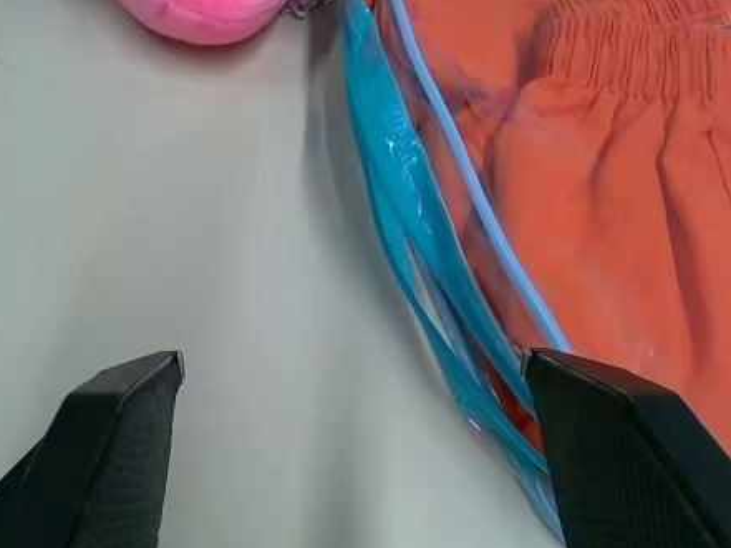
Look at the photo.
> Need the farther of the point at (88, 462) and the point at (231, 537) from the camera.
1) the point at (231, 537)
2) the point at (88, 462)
1
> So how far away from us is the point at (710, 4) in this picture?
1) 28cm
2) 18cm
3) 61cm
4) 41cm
1
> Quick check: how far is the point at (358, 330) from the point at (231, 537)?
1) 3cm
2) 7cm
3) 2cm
2
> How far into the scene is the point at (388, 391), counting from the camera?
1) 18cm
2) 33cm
1
